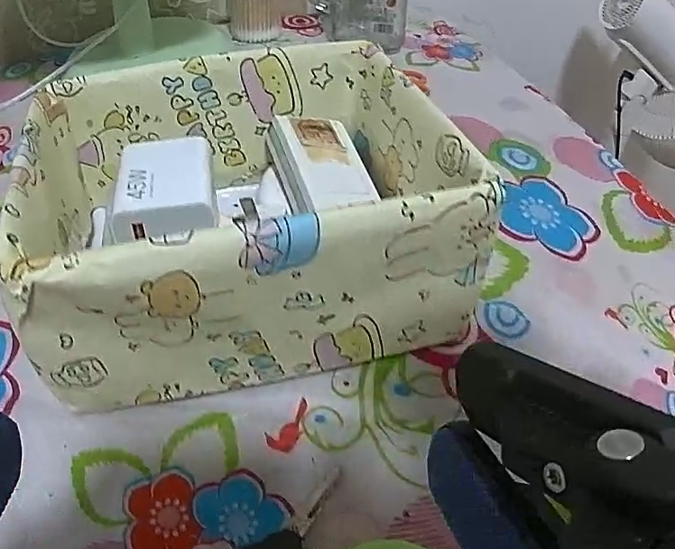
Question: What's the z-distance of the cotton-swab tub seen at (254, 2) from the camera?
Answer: The distance from the camera to the cotton-swab tub seen at (254, 2) is 0.513 meters.

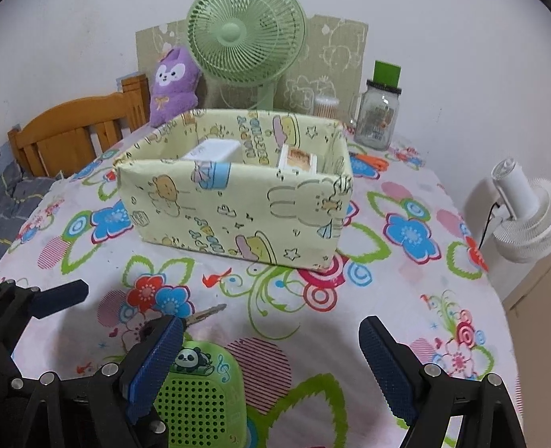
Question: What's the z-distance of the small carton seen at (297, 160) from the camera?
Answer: The distance from the camera to the small carton seen at (297, 160) is 0.270 meters.

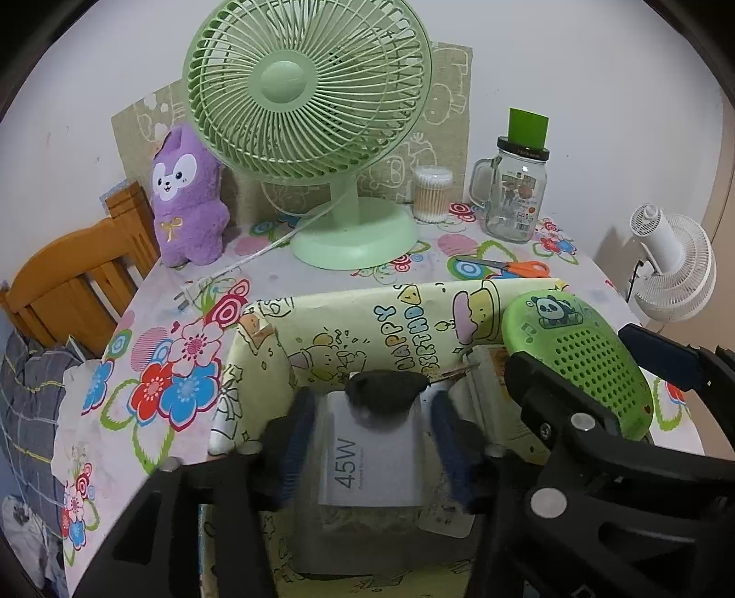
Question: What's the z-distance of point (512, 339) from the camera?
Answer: The distance from the camera to point (512, 339) is 0.103 meters.

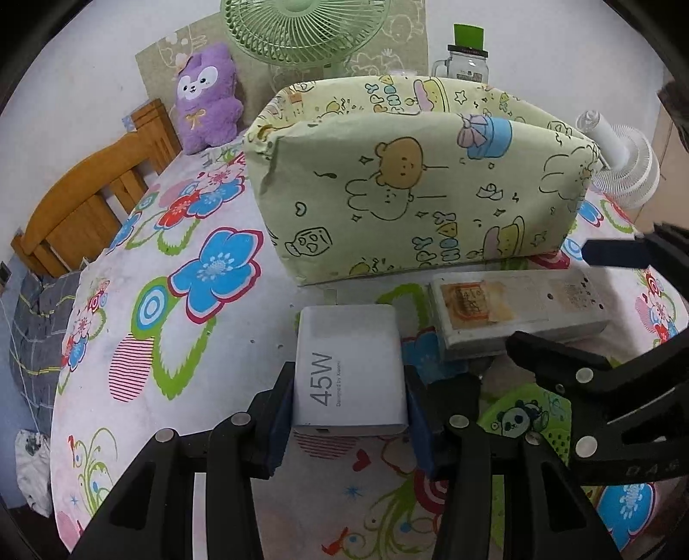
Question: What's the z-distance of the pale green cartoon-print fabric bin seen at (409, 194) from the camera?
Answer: The distance from the camera to the pale green cartoon-print fabric bin seen at (409, 194) is 0.109 meters.

